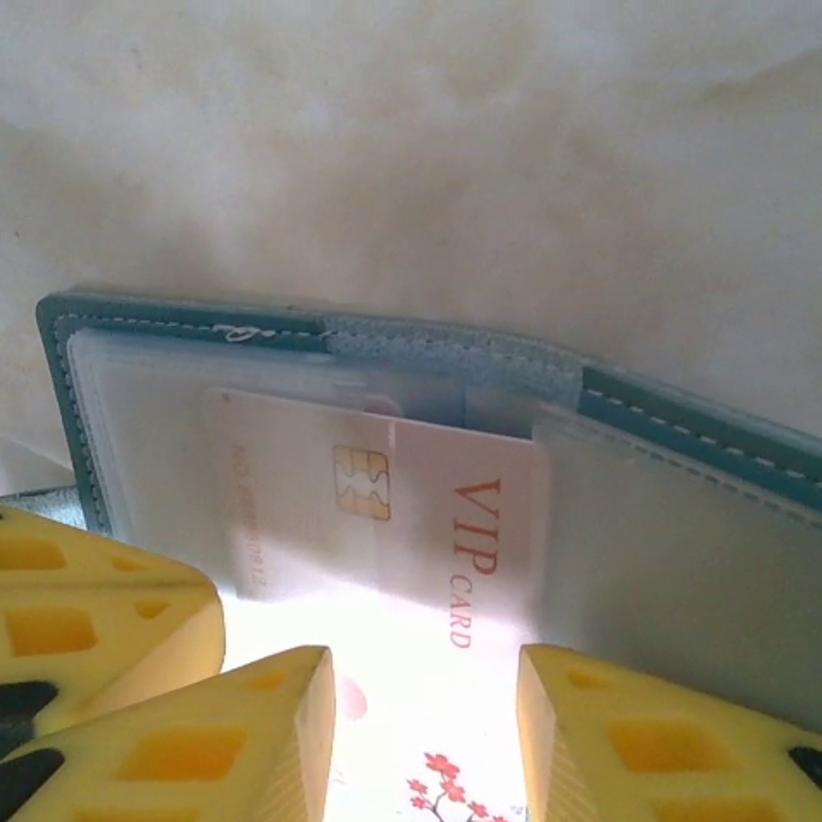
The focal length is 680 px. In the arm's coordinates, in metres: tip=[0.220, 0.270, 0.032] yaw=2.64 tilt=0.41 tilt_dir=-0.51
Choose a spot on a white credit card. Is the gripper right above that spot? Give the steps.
White credit card: at (440, 517)
Where the gripper would land: (456, 623)
Error right in the image ≈ -0.003 m
Error up in the image ≈ 0.018 m
Image right, in the arm's axes = (cos(yaw), sin(yaw)) = (cos(2.64), sin(2.64)) = (-0.877, 0.481)
Image up, in the arm's axes = (-sin(yaw), cos(yaw)) = (-0.481, -0.877)
Move = error right × image right + error up × image up = -0.003 × (-0.877, 0.481) + 0.018 × (-0.481, -0.877) = (-0.006, -0.017) m
Goal = tip + move = (0.220, 0.270) + (-0.006, -0.017) = (0.214, 0.253) m
Distance to move = √((-0.006)² + (-0.017)²) = 0.018 m
Lined up (within 0.02 m)? 0.018 < 0.02, so yes
